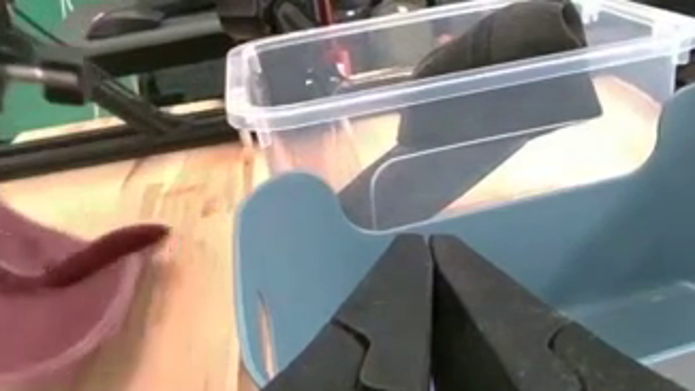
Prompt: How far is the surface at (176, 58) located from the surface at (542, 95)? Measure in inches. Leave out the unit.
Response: 35.7

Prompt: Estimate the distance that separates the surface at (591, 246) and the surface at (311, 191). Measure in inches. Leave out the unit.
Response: 6.3

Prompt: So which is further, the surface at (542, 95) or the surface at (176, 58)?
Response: surface at (176, 58)

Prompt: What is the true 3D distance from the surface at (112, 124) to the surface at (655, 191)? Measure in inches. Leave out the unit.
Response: 26.2

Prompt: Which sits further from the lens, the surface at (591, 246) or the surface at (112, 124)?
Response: surface at (112, 124)

